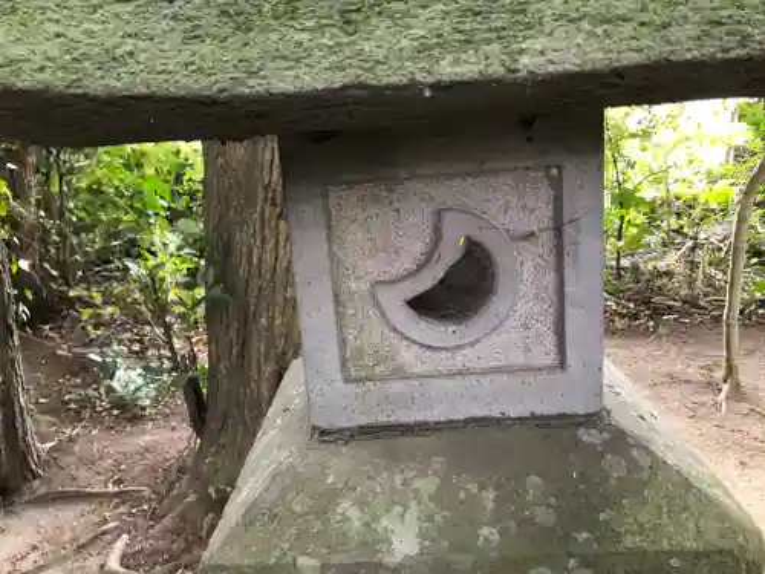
the exposed tree root at column 78, row 495 depth estimate: 15 ft
shallower of pixel column 493, row 215 and the tree trunk at column 244, row 302: Pixel column 493, row 215
pixel column 322, row 149 distance to camera: 8 ft
distance camera to pixel column 257, row 185: 12 ft
depth reading for pixel column 690, row 274: 21 ft
distance from the exposed tree root at column 78, row 495 to the tree trunk at column 244, row 302: 5 ft
